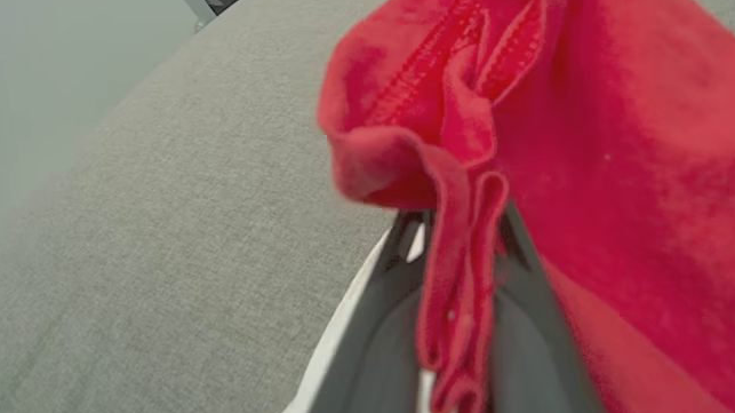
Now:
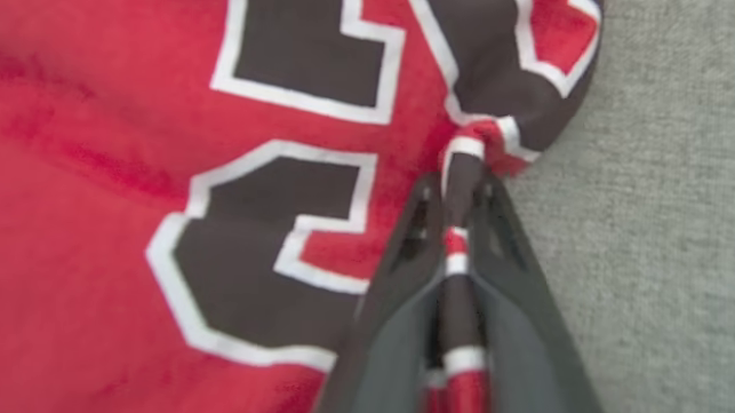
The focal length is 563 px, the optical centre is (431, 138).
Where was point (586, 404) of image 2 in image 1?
on the gripper
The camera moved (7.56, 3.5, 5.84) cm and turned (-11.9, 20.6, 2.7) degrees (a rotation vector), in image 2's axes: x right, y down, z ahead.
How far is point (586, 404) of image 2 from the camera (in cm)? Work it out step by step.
Same point in image 1: it moves with the camera, so can't triangulate
Depth ≈ 6.0 cm
